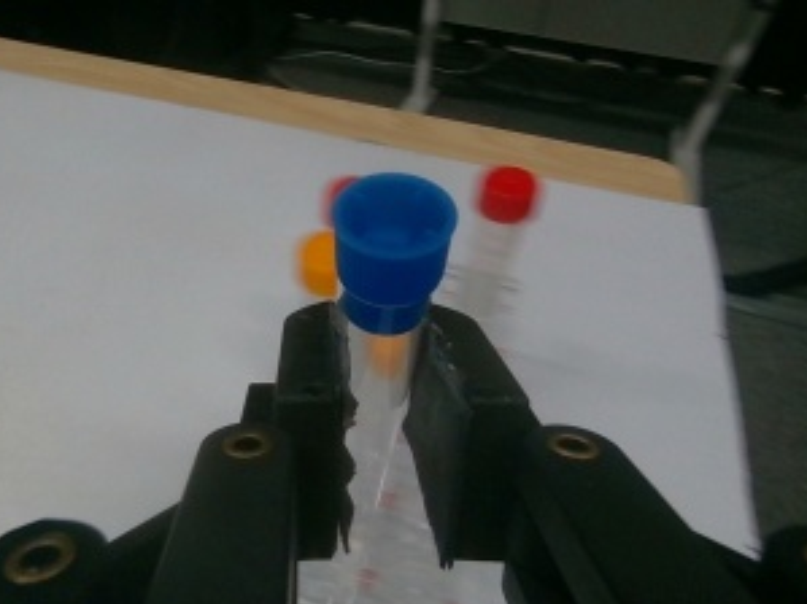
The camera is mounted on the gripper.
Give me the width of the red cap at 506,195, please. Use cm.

1.7

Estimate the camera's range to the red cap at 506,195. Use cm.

19.2

